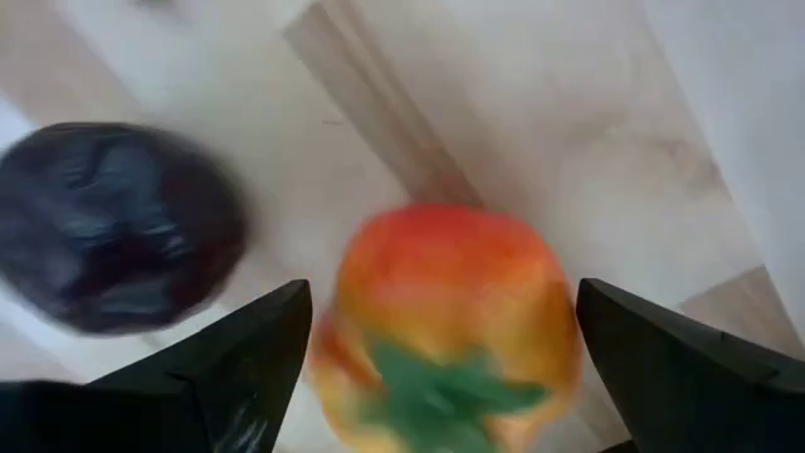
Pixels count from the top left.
Input: how far left or right do the fingers have to go to be in line with the purple ball located at [113, 220]
Use mm.
Output: left 81
Input: Tell me the gap between the fingertips and the orange-yellow pepper located at [448, 320]. Use mm. Number only.
Output: 10
Input: up or down, gripper frame, gripper line to the purple ball located at [113, 220], how far
Use mm.
Output: up 23
